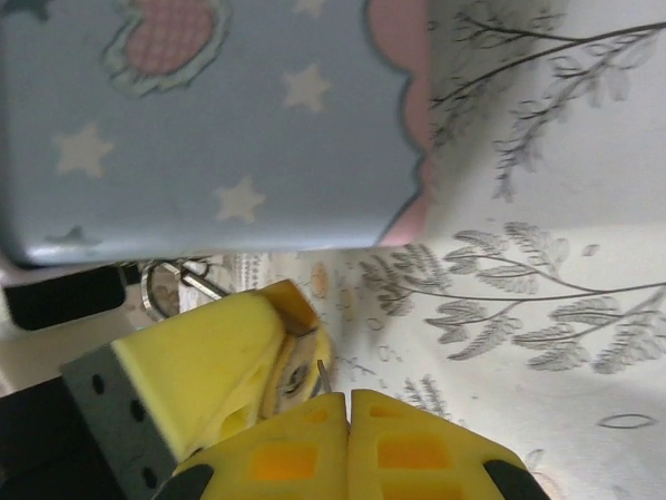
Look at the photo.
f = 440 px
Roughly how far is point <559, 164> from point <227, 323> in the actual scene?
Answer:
Best guess: 8.4cm.
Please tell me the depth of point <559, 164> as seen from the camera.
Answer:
Point <559, 164> sits about 9.0cm away.
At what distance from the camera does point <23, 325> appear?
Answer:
Somewhere near 14.8cm.
